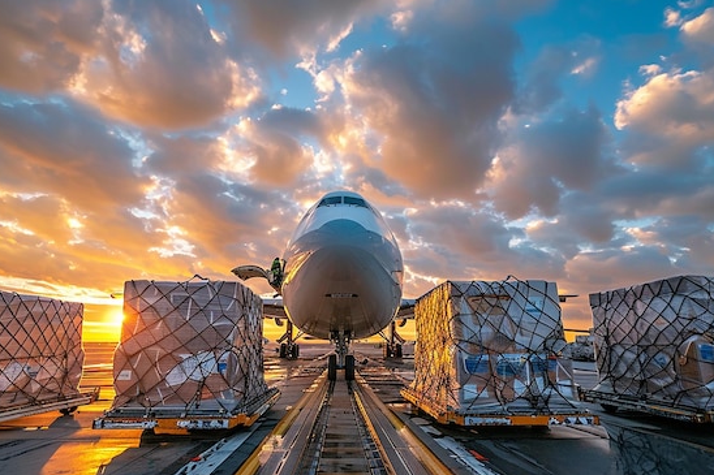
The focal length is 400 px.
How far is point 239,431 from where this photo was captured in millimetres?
7214

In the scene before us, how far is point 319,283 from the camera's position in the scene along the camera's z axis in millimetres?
10967

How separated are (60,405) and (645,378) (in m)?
13.3

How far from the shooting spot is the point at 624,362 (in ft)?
31.5

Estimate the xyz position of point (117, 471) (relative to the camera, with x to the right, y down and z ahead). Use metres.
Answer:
(-3.16, 3.11, 5.00)

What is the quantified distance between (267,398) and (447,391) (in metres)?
4.07

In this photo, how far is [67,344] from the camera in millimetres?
9381

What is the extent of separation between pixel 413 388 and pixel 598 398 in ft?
14.9

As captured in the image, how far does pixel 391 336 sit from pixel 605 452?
20887 millimetres

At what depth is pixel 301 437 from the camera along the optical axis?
263 inches

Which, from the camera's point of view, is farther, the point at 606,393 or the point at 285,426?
the point at 606,393

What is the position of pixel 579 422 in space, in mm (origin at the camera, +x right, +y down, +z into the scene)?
(3799, 3187, 6841)

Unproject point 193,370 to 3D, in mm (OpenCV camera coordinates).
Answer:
(-2997, 2445, 7053)

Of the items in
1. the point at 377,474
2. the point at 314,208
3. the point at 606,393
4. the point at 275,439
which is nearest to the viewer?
the point at 377,474

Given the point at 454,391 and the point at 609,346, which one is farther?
the point at 609,346

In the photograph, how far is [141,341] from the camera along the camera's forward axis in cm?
706

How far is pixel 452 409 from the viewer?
7.13 m

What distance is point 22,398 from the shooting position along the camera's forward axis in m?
8.15

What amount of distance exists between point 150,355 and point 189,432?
159 cm

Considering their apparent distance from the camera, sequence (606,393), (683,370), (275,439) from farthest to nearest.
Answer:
(606,393) → (683,370) → (275,439)

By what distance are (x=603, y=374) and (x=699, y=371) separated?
8.03 feet

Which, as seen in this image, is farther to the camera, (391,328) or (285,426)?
(391,328)

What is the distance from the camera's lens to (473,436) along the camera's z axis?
23.3ft
